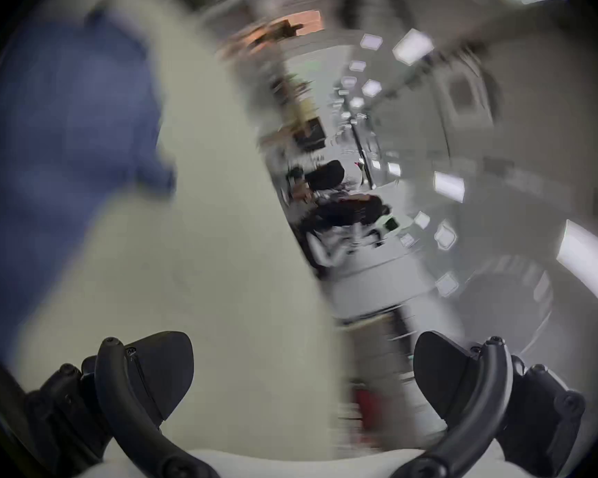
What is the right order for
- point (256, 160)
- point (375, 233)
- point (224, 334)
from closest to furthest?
point (224, 334) → point (256, 160) → point (375, 233)

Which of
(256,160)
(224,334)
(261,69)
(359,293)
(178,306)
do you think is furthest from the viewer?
(261,69)

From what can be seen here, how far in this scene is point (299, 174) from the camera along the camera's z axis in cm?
290.0

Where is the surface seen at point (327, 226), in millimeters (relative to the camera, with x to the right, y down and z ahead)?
(403, -183, 2776)

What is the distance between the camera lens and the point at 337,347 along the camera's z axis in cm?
102.9

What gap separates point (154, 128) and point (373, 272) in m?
3.685

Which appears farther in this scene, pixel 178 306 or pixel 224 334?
pixel 224 334

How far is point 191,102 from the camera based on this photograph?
16.33 inches

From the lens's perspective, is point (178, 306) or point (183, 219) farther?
point (183, 219)

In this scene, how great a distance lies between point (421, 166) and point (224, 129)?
7550 mm

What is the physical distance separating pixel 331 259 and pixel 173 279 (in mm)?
2694

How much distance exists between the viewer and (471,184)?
4.132 meters

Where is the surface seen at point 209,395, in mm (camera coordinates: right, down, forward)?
(-141, 245, 221)

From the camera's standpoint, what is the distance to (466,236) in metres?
5.213

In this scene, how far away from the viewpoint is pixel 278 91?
5.205 meters

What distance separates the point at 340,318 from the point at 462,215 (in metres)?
5.719

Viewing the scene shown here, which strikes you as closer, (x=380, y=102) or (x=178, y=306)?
(x=178, y=306)

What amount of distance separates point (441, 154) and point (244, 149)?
6.972m

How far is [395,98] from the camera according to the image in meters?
5.707

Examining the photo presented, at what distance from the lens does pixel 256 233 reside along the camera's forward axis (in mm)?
641

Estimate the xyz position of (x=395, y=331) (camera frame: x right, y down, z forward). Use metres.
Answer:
(2.135, 2.077, 3.713)

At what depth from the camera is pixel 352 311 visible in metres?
2.933

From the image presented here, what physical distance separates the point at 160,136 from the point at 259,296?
17.99 inches
